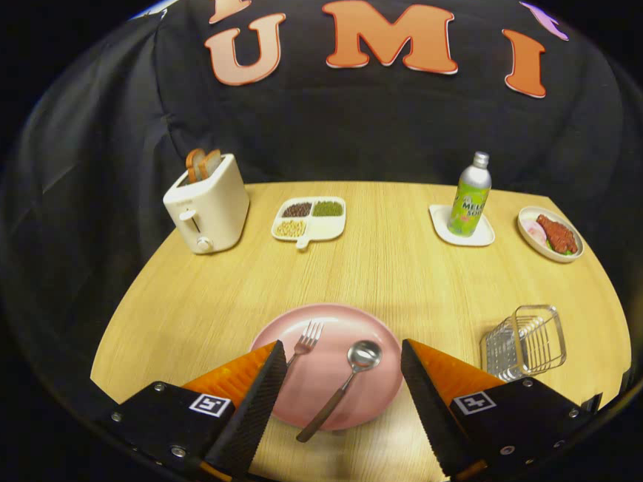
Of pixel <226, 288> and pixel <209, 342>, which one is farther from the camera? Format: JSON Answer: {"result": "pixel <226, 288>"}
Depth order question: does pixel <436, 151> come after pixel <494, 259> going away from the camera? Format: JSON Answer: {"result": true}
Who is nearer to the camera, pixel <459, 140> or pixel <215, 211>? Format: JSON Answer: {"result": "pixel <215, 211>"}
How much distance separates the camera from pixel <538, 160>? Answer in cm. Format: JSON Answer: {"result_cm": 52.8}
